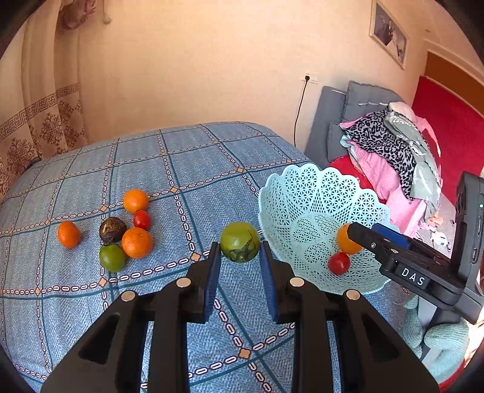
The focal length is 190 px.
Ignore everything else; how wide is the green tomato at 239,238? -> 2.7 centimeters.
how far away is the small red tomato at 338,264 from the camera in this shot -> 19.8 centimeters.
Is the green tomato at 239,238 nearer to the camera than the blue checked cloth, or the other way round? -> The green tomato.
